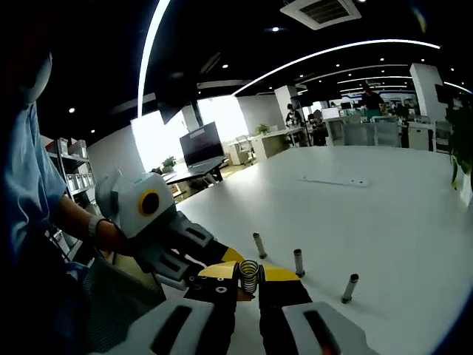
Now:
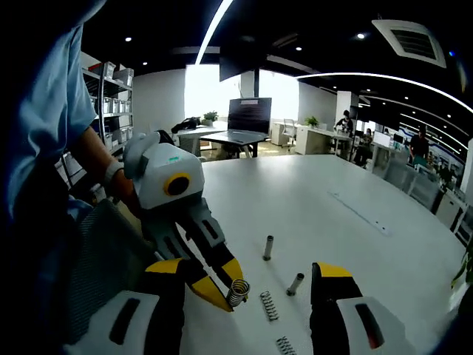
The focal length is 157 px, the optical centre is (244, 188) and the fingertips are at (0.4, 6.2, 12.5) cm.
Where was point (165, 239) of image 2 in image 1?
[160, 259]
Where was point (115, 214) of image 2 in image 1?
[112, 269]
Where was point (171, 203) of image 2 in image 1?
[152, 224]
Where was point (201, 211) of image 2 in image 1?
[181, 222]
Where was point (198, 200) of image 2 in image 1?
[174, 213]
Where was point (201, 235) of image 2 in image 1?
[191, 242]
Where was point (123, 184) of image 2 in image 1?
[106, 233]
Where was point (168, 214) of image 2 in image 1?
[153, 235]
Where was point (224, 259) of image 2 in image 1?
[220, 252]
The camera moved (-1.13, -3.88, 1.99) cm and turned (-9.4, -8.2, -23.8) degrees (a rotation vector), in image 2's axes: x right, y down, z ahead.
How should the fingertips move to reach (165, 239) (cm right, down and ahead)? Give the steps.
Match in image 1: (160, 259)
Lens distortion: large, but it has little effect on this depth
With the camera's turn undone = (160, 259) rotated by (9.4, 8.2, 23.8) degrees = (175, 196)
Parallax in y = 196 - 239 = -43 px
Pixels from centre = 196 - 188 = 8 px
Depth = (focal length * move down - pixels from centre * move ahead) / parallax = (157 * (-3.88) - 8 * 1.99) / (-43) = (-609.16 - 15.92) / (-43) = -625.08 / (-43) = 14.5 cm
Right of the camera ≈ -8.3 cm
Down from the camera ≈ 5.4 cm
From the fingertips = (right, down, depth) - fingertips = (-8.3, 5.4, 14.5) - (0.4, 6.2, 12.5) = (-8.7, -0.8, 2.0) cm
Between the fingers? no
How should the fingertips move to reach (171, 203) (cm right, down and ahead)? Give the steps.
Match in image 1: (152, 224)
Lens distortion: large, but it has little effect on this depth
With the camera's turn undone = (152, 224) rotated by (9.4, 8.2, 23.8) degrees = (179, 164)
Parallax in y = 164 - 203 = -39 px
Pixels from centre = 164 - 188 = -24 px
Depth = (focal length * move down - pixels from centre * move ahead) / parallax = (157 * (-3.88) - (-24) * 1.99) / (-39) = (-609.16 - (-47.76)) / (-39) = -561.4 / (-39) = 14.4 cm
Right of the camera ≈ -7.3 cm
Down from the camera ≈ 1.5 cm
From the fingertips = (right, down, depth) - fingertips = (-7.3, 1.5, 14.4) - (0.4, 6.2, 12.5) = (-7.7, -4.7, 1.9) cm
Between the fingers? no
